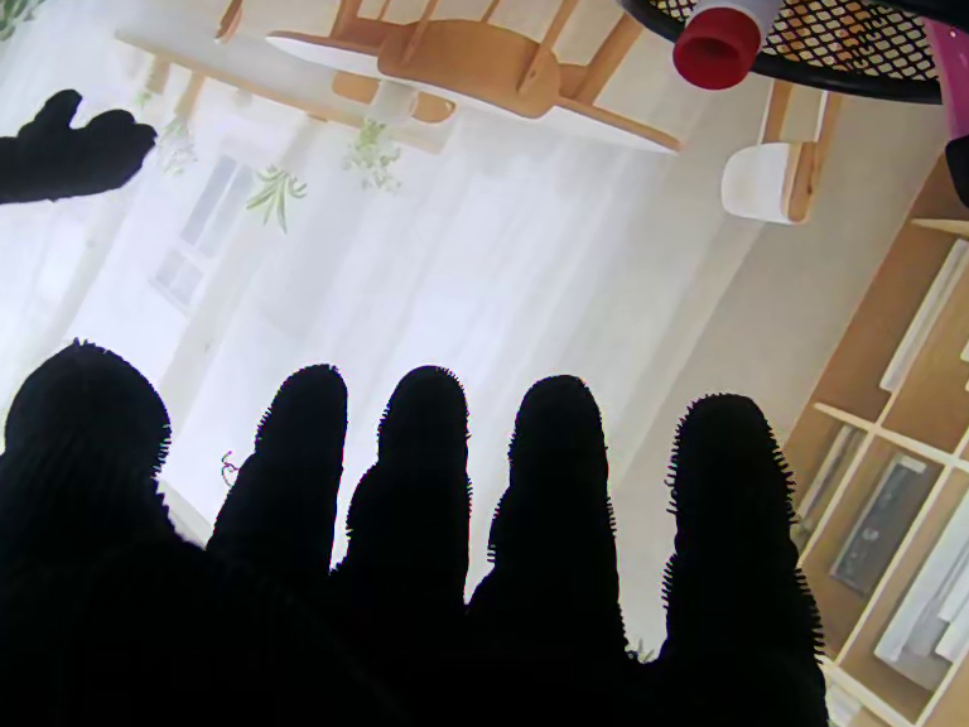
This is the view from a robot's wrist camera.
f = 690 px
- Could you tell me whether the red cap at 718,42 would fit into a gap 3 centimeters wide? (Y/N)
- Y.
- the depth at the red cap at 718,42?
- ~5.0 inches.
